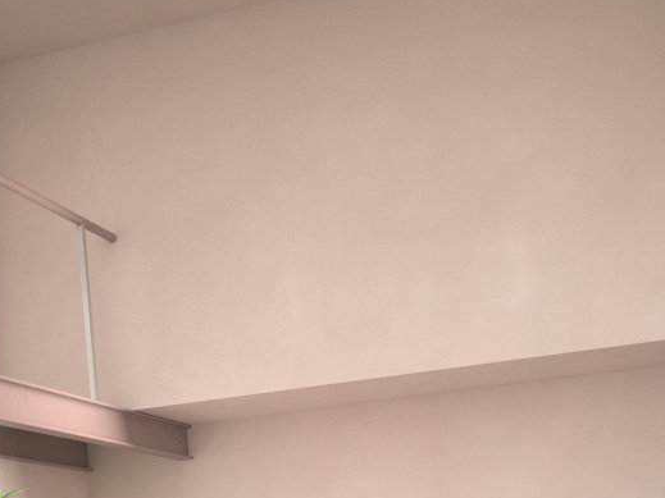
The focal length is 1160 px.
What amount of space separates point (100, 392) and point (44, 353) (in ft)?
1.38

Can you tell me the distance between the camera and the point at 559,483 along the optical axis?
248 inches

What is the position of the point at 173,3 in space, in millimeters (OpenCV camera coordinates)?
(-806, -1199, 6789)

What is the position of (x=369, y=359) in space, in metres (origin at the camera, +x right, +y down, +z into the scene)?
(0.19, 0.55, 6.14)

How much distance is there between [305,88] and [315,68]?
0.11m

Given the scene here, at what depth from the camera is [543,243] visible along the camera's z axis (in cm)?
598

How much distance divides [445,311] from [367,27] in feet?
5.00

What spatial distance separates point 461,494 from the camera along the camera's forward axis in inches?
255

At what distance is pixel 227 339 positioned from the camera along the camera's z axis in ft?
21.1

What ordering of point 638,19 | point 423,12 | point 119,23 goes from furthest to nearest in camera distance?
1. point 119,23
2. point 423,12
3. point 638,19

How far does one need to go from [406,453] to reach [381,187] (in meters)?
1.46

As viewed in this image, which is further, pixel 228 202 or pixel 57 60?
pixel 57 60

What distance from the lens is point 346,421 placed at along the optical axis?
268 inches

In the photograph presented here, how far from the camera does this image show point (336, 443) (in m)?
6.81

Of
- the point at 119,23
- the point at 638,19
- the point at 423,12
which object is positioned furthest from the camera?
the point at 119,23

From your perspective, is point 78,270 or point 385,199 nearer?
point 385,199

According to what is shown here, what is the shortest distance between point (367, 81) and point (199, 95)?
0.95 m

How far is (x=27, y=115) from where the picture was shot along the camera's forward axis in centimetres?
720

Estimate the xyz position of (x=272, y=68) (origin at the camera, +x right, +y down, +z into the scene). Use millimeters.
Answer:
(-303, -892, 6727)

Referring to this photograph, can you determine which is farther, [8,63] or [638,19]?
[8,63]

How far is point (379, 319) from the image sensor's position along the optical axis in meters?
6.17

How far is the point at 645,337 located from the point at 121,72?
10.6 feet

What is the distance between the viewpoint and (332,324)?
626 centimetres
